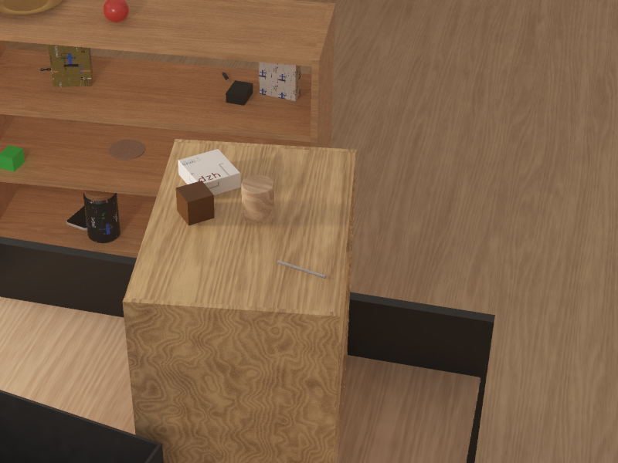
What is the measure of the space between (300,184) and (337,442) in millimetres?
458

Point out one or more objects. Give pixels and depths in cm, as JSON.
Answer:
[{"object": "cube", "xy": [195, 203], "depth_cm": 178.3}, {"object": "box", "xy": [210, 171], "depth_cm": 186.5}]

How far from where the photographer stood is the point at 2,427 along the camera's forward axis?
188.4cm

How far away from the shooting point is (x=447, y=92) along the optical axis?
15.890 feet

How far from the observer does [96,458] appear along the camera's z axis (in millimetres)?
1833

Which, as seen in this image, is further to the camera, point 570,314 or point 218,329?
point 570,314

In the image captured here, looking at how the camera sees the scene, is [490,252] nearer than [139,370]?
No

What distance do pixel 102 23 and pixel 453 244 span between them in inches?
60.66

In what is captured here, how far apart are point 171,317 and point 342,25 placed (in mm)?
3770

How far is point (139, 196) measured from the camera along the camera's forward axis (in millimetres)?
3490

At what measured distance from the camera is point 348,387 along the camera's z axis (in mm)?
2170

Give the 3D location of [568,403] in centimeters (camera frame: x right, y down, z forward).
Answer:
(73.0, 48.5, 346.2)

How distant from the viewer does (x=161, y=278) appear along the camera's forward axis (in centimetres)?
170.0

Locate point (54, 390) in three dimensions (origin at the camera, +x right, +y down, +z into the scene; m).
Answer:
(-0.444, 0.278, 2.153)

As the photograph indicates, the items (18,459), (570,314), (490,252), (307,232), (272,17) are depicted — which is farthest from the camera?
(490,252)

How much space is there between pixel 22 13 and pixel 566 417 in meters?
1.807

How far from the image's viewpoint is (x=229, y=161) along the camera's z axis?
6.196 ft

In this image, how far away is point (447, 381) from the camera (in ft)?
7.173
